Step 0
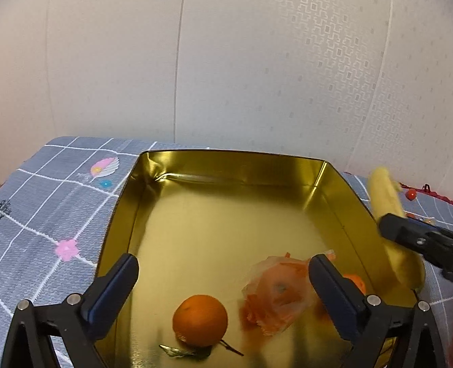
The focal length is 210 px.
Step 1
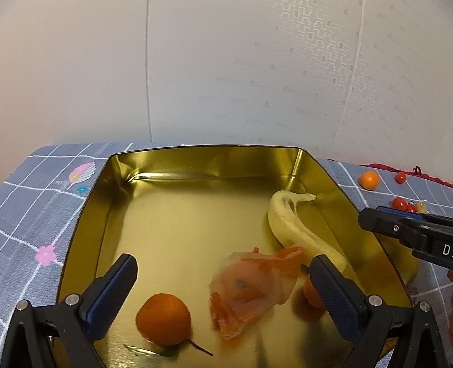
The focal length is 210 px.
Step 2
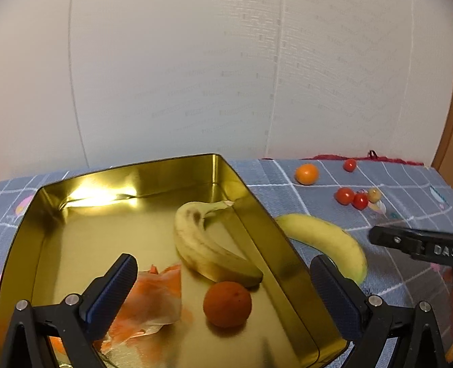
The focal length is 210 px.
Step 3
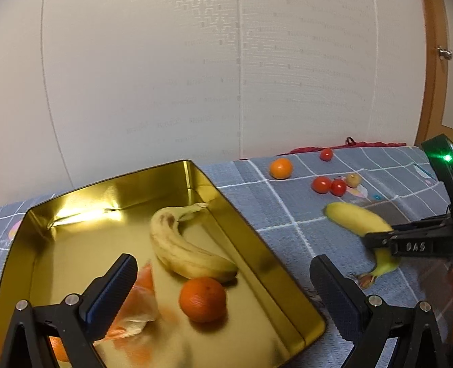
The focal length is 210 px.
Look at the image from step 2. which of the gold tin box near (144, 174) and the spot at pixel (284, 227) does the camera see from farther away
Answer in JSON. {"result": "gold tin box near (144, 174)"}
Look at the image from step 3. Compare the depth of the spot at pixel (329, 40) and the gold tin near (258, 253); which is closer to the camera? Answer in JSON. {"result": "gold tin near (258, 253)"}
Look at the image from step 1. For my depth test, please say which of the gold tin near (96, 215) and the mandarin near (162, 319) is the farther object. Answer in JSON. {"result": "gold tin"}
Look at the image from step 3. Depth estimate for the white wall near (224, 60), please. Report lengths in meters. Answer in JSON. {"result_m": 0.339}
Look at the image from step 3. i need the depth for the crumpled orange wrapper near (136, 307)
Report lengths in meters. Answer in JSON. {"result_m": 0.129}
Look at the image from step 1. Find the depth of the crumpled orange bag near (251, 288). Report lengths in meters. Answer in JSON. {"result_m": 0.126}
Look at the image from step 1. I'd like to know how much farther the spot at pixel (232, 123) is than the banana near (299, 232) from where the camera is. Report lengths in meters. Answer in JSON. {"result_m": 0.207}
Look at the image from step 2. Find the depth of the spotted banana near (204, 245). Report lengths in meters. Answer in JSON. {"result_m": 0.184}
